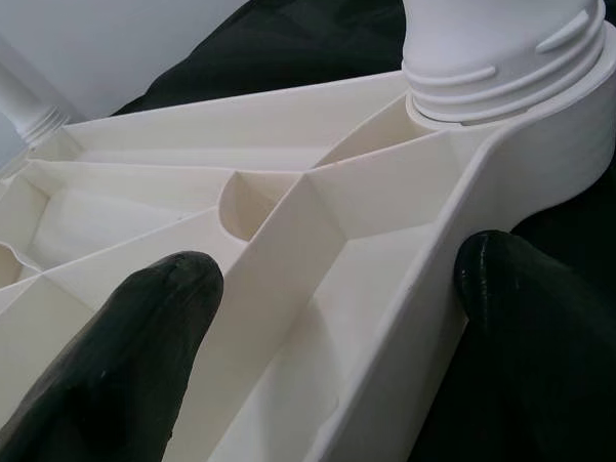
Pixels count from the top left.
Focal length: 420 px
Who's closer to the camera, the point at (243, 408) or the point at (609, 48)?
point at (609, 48)
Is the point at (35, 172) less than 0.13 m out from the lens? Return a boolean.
false
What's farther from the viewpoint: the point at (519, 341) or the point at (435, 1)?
point at (435, 1)
